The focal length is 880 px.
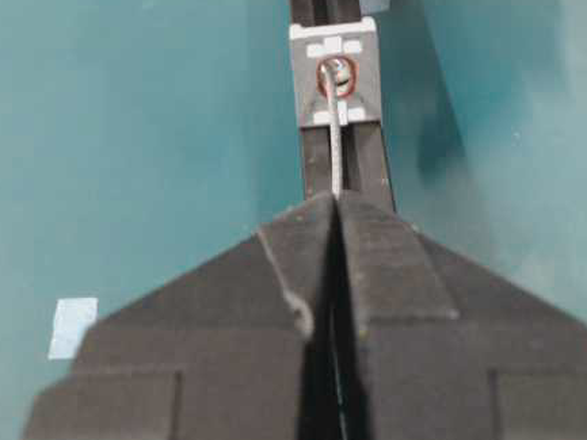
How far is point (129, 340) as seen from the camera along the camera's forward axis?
0.093 m

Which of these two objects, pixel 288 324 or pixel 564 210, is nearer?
pixel 288 324

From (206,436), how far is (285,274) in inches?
1.42

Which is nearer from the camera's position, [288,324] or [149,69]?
[288,324]

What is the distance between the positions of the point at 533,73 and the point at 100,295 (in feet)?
0.490

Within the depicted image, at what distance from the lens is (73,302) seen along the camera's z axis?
0.739 feet

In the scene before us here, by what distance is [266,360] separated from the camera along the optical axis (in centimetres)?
8.9

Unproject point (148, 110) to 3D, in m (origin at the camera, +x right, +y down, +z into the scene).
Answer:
(-0.045, -0.034, 0.272)

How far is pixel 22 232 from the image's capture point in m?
0.242

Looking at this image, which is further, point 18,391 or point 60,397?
point 18,391

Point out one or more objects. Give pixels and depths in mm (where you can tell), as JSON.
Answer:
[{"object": "thin pale-grey wire", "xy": [335, 138]}, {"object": "small white square bracket", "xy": [335, 88], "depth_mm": 198}]

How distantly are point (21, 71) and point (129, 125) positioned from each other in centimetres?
4.8

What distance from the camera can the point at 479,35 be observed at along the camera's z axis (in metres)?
0.290

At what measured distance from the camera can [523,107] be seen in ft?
0.870

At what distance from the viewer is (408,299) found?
10.3cm

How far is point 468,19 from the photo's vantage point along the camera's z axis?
11.66 inches

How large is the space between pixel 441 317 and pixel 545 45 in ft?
0.692

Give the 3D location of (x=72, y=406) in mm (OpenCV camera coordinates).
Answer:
(-20, 17, 82)
